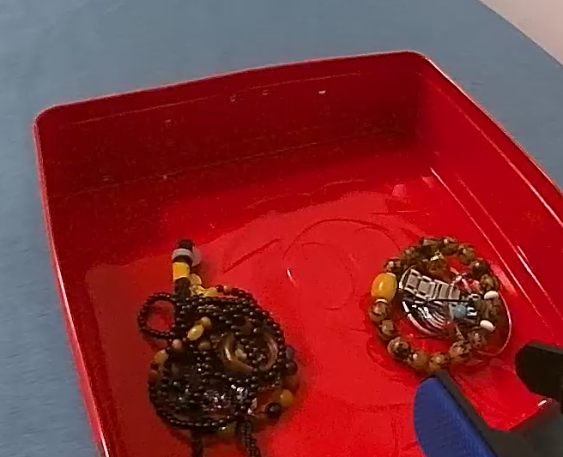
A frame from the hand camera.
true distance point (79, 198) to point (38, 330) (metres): 0.09
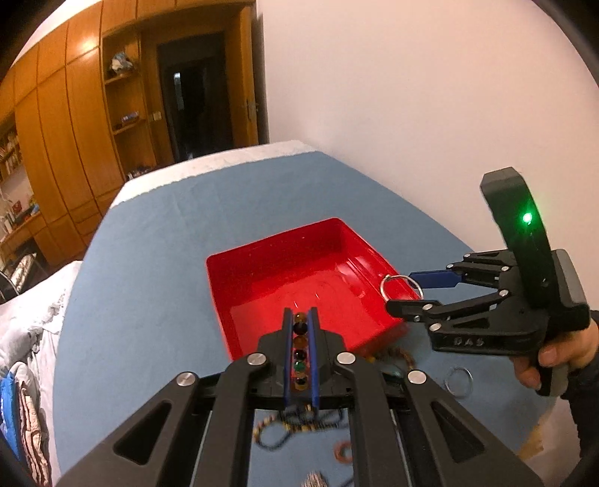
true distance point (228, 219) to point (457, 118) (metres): 0.64
